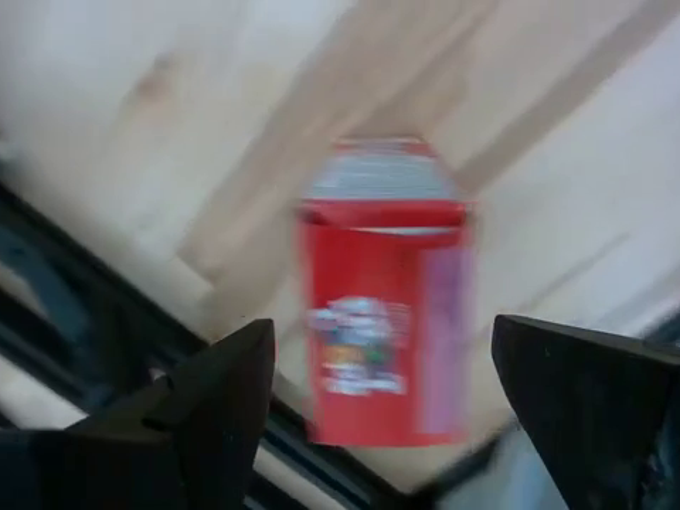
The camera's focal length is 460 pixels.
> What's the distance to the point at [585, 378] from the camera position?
Around 7.2 centimetres.
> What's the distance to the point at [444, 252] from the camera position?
Around 10.3 centimetres.
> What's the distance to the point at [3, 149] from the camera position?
Around 22.0 centimetres.
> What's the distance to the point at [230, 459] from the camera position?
Around 7.8 centimetres.
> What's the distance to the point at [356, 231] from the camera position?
Around 10.2 centimetres.
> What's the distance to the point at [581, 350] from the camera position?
Around 7.7 centimetres.
